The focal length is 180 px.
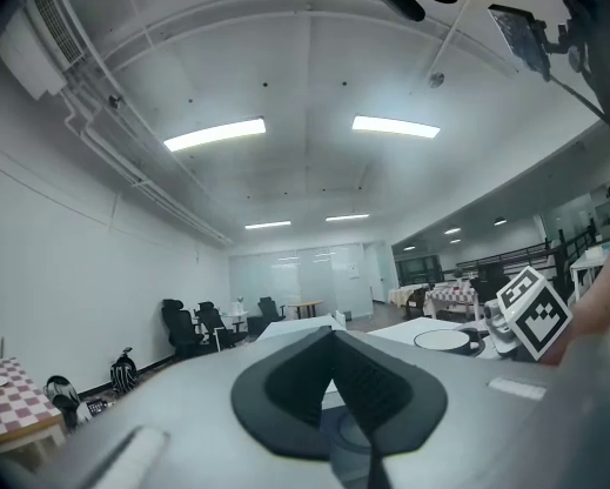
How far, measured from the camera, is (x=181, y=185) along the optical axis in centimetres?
371.3

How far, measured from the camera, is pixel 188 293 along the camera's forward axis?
3.77m

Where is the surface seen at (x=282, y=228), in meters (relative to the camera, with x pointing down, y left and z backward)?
(-0.542, 0.770, -6.096)

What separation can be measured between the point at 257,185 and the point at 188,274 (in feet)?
9.05

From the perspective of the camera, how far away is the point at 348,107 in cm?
236.6

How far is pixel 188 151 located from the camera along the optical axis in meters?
2.96

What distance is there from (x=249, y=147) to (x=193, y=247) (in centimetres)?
283.9

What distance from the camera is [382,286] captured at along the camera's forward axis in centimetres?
582.3

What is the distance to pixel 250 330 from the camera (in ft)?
15.96

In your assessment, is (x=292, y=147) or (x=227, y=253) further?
(x=227, y=253)

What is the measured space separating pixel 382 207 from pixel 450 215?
9.269 feet

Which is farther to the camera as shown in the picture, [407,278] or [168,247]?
[407,278]

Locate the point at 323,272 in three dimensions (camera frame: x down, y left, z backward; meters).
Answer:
(0.902, -0.599, -5.693)

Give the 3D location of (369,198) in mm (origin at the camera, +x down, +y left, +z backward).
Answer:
(-1558, -2119, -5511)

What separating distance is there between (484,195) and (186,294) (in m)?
6.29

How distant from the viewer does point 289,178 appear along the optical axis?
4.27 meters

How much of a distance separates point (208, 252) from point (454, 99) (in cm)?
658.1

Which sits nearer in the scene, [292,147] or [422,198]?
[292,147]

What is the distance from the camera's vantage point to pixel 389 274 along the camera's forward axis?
5.73 meters

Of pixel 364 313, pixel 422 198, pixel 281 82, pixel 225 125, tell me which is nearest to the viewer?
pixel 225 125

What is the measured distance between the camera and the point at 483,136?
171.8 centimetres

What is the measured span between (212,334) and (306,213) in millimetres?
4616

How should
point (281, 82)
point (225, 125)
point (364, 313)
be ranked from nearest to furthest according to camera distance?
point (225, 125) → point (281, 82) → point (364, 313)
